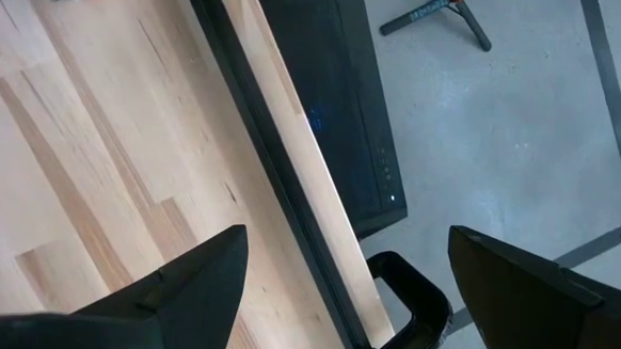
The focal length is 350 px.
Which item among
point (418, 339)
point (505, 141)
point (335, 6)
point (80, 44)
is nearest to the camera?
point (80, 44)

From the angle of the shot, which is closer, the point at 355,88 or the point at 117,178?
the point at 117,178

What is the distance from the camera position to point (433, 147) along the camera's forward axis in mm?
1160

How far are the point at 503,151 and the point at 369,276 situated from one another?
1128 millimetres

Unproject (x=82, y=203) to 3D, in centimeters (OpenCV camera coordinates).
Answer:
(-16.2, 2.1, 24.8)

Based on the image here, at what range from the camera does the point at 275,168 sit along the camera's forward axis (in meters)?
0.261

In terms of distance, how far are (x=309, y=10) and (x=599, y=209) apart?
137.5 centimetres

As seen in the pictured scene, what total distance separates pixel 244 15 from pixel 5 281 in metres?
0.252

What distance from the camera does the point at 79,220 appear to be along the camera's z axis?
249mm

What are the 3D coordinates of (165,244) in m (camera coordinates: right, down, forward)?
(-0.108, 0.053, 0.259)

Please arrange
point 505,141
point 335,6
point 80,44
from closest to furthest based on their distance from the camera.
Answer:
point 80,44, point 335,6, point 505,141

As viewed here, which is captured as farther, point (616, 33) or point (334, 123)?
point (616, 33)

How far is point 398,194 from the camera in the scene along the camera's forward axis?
654mm

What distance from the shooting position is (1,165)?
0.238m

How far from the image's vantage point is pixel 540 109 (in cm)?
121.3

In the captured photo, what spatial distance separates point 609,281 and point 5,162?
5.935ft

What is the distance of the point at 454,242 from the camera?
102 mm

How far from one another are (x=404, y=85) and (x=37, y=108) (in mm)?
1048

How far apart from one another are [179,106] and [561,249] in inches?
58.88

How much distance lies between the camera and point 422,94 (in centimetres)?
114.0

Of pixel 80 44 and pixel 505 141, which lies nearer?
pixel 80 44

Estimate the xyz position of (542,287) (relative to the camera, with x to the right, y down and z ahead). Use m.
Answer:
(0.046, 0.023, 0.067)

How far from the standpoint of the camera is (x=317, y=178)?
0.888 feet
